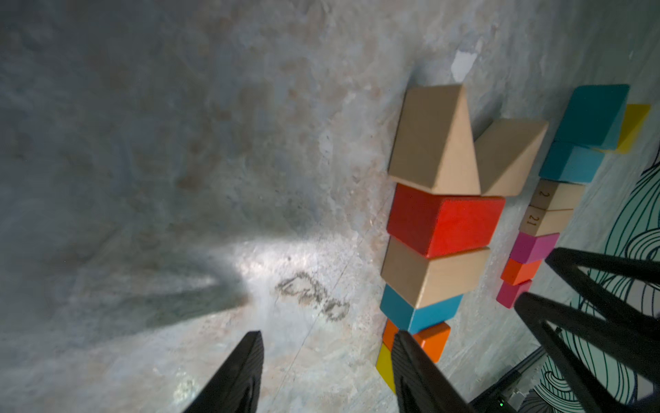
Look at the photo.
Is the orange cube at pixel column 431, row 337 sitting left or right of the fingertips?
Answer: right
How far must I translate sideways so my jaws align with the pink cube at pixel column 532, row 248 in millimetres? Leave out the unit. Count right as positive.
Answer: 202
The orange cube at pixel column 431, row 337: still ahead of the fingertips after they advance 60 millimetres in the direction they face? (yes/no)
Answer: no
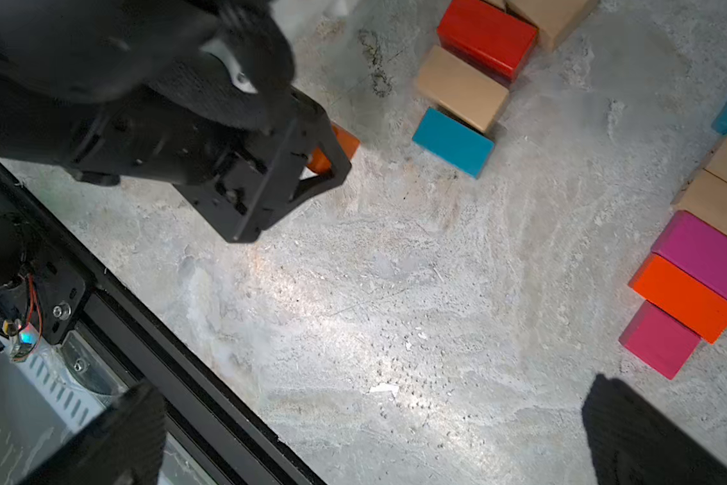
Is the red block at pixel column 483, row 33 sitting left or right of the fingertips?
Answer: right
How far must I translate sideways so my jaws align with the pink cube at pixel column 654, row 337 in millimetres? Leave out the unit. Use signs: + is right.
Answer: 170
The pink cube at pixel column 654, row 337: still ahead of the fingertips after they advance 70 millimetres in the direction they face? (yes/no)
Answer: yes
